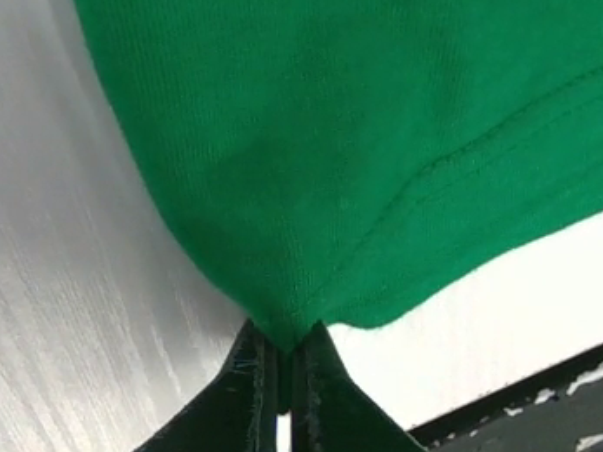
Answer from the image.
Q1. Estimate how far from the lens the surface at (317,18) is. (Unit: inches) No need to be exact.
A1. ~5 inches

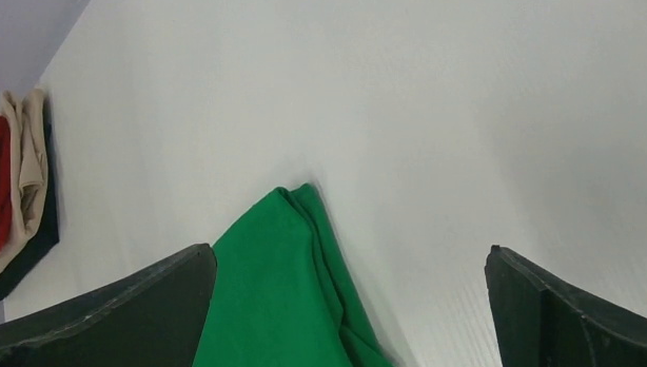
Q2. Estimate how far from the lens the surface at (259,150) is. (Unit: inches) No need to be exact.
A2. ~15 inches

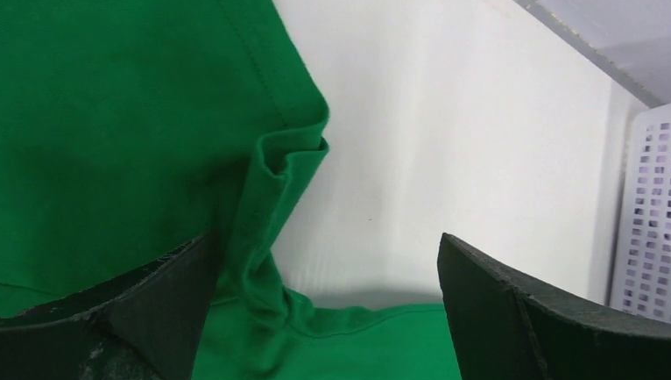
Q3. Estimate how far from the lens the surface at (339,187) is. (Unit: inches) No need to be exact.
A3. ~8 inches

